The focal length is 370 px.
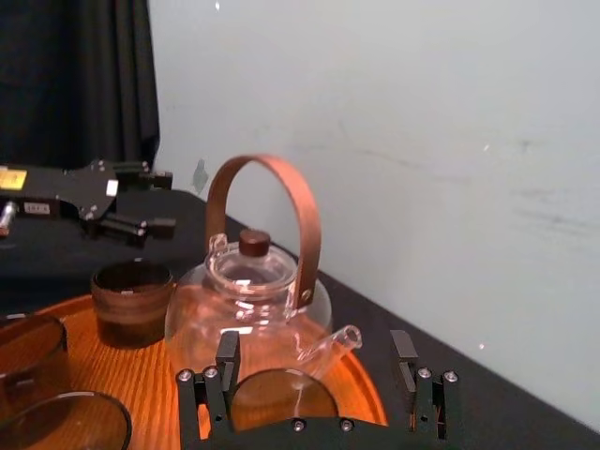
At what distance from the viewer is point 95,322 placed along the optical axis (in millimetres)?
371

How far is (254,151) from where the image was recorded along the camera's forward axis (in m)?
0.665

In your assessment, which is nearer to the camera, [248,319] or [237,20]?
[248,319]

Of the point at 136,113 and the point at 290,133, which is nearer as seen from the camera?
the point at 290,133

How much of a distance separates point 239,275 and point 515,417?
0.271 metres

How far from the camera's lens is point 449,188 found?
1.303 ft

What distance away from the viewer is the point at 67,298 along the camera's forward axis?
16.25 inches

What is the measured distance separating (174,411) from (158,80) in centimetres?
87.5

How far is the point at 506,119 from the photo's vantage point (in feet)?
1.130

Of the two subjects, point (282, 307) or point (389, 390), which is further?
point (389, 390)

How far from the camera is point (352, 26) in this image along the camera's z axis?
0.460 m

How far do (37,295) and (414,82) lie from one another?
0.485 m

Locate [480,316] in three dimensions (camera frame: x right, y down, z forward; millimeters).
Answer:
(190, 91, 391)

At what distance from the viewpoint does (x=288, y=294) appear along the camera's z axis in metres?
0.288

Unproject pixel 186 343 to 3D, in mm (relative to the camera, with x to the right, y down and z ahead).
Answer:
(-91, 89, 290)

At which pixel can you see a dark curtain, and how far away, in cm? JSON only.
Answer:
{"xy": [76, 84], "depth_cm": 89.7}

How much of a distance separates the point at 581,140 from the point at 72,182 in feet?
1.474

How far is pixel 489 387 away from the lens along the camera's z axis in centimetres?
35.4
